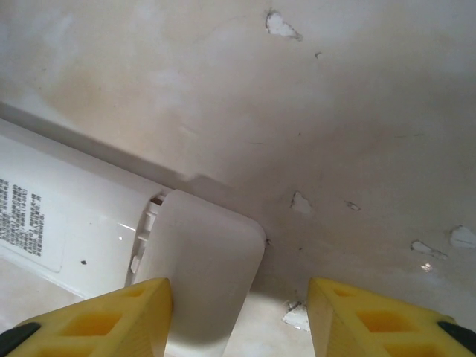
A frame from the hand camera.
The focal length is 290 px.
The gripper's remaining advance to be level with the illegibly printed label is 2 centimetres.
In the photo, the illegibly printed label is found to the left of the gripper.
